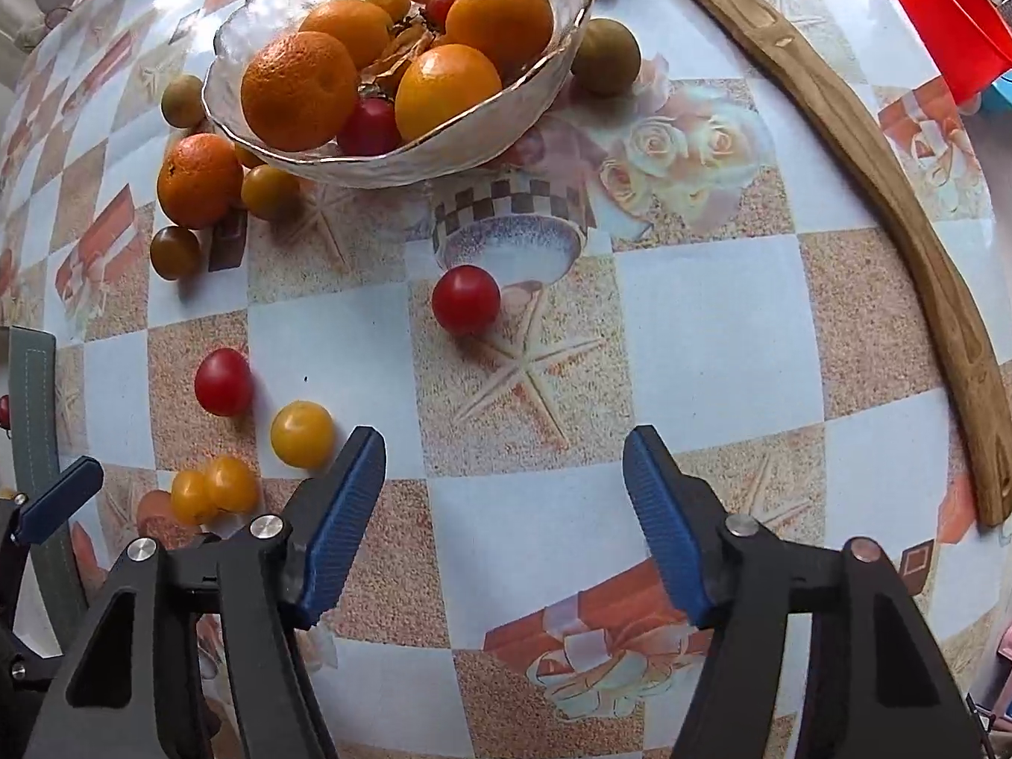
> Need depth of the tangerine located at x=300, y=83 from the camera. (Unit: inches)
4.1 inches.
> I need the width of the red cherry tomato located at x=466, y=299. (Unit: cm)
2.0 centimetres.
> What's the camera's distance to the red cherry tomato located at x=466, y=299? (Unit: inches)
5.0 inches.
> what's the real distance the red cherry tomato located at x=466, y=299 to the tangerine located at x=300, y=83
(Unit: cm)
7.7 centimetres.
